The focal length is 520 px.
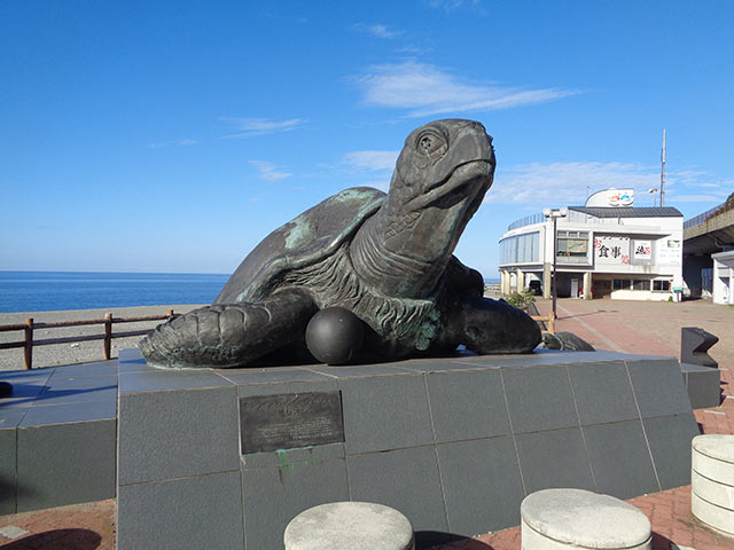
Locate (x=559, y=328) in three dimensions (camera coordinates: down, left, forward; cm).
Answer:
(181, -652, 1764)

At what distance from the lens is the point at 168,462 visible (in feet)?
8.48

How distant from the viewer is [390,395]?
10.2 ft

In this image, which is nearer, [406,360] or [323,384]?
[323,384]

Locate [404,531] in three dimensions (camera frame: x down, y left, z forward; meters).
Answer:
(1.01, -0.15, 2.04)

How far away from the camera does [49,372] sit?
218 inches

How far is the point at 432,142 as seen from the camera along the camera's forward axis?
3.07 meters

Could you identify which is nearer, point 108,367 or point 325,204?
point 325,204

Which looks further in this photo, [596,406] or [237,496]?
[596,406]

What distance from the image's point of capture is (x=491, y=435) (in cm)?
325

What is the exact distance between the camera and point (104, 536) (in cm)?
307

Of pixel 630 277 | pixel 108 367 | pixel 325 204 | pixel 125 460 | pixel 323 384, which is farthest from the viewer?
pixel 630 277

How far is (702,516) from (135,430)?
133 inches

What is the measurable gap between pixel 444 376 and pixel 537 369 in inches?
29.6

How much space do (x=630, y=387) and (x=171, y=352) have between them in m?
3.32

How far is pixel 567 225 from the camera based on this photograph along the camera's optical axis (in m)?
35.8

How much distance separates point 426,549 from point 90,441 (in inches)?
91.8

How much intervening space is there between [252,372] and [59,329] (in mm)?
20302

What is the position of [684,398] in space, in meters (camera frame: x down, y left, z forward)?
(0.97, -2.49, 4.09)

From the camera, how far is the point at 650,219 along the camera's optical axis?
3759cm

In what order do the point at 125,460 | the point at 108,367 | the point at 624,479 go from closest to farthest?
the point at 125,460, the point at 624,479, the point at 108,367

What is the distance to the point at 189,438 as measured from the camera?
266cm

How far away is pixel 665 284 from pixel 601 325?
22.4 meters
